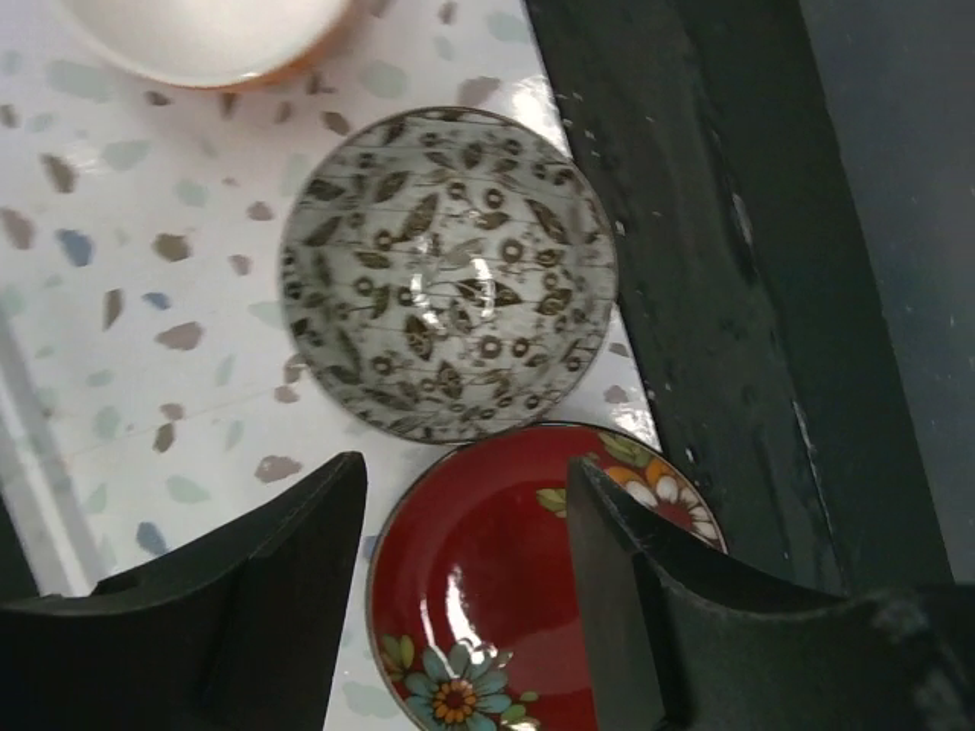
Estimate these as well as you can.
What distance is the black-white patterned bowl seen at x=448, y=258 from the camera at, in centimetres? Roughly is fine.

Around 25 cm

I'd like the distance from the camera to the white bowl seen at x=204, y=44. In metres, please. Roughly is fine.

Around 0.25 m

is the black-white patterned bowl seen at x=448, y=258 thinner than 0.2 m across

Yes

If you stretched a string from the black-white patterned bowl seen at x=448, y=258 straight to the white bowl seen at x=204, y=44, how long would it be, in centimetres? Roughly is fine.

Around 14 cm

